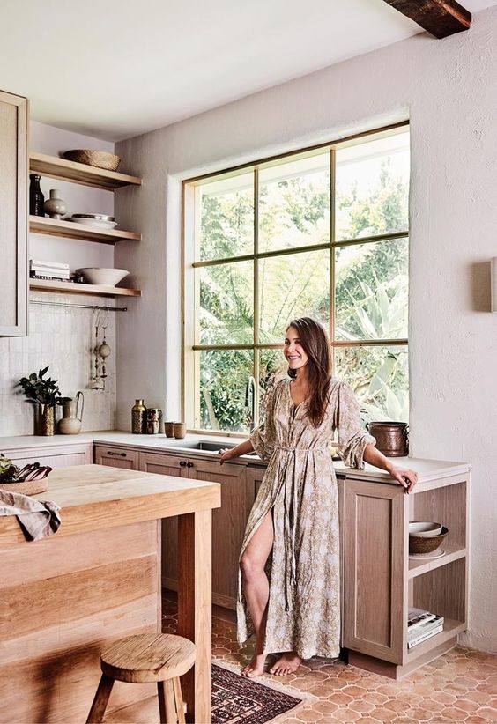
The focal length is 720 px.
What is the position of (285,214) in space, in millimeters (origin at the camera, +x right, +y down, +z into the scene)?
(224, -906, 4434)

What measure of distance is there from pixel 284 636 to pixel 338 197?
238 cm

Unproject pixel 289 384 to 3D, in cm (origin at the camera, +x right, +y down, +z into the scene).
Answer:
(19, 11, 342)

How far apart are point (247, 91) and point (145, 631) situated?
3273mm

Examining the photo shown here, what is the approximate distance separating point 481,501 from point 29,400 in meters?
2.97

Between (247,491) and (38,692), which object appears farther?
(247,491)

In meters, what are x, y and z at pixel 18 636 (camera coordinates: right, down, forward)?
(-0.68, 0.81, 2.14)

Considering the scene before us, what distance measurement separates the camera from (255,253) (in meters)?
4.55

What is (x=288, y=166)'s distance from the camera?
4441 millimetres

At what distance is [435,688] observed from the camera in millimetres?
3033

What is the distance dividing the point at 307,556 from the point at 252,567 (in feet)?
0.83

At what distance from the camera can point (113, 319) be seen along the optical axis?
5.41 m

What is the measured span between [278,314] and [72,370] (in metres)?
1.64

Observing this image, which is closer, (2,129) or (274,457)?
(274,457)

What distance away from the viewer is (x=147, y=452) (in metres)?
4.31

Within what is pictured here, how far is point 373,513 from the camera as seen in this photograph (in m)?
3.20

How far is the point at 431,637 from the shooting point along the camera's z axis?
327cm

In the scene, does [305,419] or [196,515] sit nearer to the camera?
[196,515]

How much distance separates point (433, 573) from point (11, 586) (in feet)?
7.40

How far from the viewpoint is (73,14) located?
3520 mm

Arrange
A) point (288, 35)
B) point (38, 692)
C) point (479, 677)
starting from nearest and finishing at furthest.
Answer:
point (38, 692), point (479, 677), point (288, 35)

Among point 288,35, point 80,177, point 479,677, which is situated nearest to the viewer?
point 479,677

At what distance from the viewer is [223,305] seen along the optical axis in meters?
4.82
